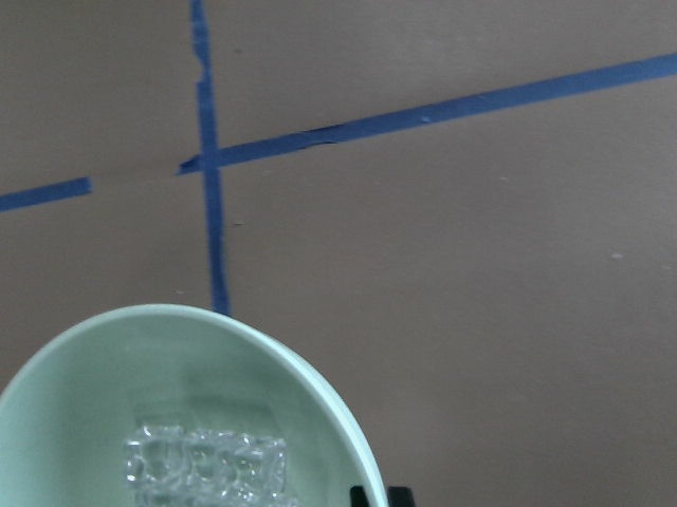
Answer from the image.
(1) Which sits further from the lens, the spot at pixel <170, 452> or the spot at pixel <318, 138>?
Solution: the spot at pixel <318, 138>
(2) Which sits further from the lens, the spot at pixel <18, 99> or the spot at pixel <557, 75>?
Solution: the spot at pixel <18, 99>
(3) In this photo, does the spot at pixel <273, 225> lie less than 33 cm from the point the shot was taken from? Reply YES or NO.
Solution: YES
